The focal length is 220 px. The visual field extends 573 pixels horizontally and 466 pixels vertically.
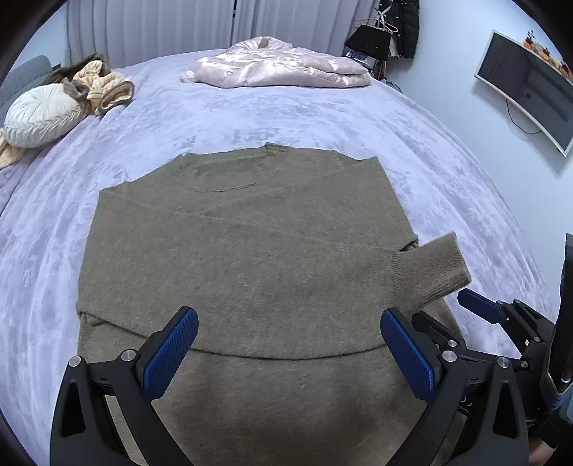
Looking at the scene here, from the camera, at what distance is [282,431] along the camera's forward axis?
0.416ft

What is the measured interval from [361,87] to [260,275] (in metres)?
0.801

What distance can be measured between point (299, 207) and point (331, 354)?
0.528 feet

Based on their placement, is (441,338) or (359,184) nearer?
(441,338)

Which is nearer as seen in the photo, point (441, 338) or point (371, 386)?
point (441, 338)

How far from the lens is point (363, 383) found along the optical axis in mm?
155

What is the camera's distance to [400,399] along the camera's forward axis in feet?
0.483

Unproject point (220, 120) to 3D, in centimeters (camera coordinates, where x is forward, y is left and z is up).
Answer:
(35.7, 12.8, 23.5)

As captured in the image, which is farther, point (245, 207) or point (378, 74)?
point (378, 74)

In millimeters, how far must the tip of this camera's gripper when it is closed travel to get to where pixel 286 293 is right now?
54

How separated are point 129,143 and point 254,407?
0.453m

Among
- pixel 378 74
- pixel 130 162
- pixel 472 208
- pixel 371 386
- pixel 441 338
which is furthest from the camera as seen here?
pixel 378 74

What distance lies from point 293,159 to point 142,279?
249 mm

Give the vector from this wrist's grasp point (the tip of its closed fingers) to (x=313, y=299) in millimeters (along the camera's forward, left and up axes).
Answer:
(56, -22, -12)

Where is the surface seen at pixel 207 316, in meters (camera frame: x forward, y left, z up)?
(0.165, 0.066, -0.058)

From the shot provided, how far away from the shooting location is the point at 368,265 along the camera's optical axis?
0.211 metres

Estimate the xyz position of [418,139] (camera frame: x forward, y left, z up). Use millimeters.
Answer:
(419, -313, 253)

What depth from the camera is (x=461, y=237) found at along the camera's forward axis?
0.276 meters

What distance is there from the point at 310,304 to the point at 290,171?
18.5cm

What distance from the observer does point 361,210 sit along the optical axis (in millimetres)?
259

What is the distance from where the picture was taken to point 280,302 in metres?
0.180

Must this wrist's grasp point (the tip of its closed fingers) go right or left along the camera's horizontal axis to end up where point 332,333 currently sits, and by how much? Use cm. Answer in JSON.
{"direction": "right", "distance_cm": 3.7}

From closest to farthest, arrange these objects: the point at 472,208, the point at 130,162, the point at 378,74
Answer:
1. the point at 130,162
2. the point at 472,208
3. the point at 378,74

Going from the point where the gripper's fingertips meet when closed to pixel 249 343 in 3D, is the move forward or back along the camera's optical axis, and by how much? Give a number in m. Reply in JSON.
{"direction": "forward", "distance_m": 0.029}

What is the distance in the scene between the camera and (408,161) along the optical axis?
14.77 inches

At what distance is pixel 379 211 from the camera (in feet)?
0.844
